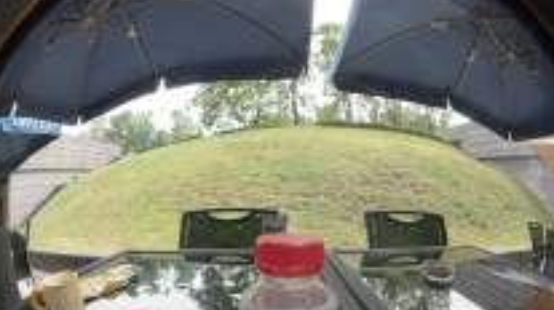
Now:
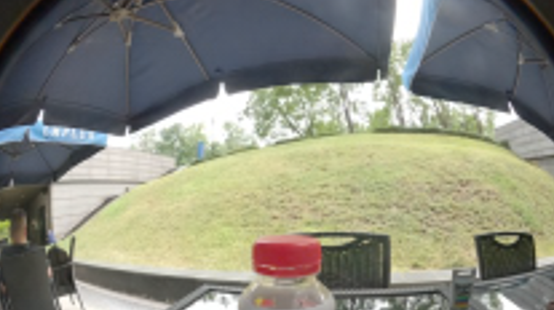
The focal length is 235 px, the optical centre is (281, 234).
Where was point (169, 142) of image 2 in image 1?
[118, 130]
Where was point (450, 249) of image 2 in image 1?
hidden
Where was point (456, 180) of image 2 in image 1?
[390, 172]
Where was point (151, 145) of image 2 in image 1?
[100, 133]
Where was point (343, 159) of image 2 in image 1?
[278, 149]
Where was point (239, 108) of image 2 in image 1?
[188, 97]
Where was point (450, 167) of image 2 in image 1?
[387, 160]
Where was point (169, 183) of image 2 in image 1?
[114, 171]
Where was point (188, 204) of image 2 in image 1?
[129, 191]
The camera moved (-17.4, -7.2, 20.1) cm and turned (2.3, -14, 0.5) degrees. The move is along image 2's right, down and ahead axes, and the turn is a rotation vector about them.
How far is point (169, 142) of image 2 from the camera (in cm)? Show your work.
In image 1: (118, 130)
Lens distortion: too large to triangulate
Estimated depth ≈ 529.8 cm
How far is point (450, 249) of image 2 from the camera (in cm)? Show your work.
In image 1: hidden, so can't triangulate
Estimated depth ≈ 242.7 cm
